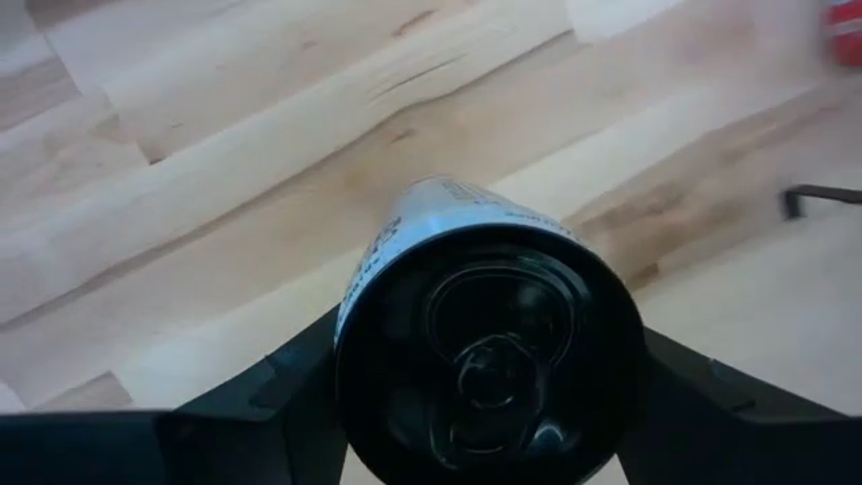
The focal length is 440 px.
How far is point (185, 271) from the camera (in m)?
0.243
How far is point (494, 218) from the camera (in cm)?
7.8
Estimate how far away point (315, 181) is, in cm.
24.1
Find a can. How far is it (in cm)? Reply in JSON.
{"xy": [489, 329], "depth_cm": 8.1}
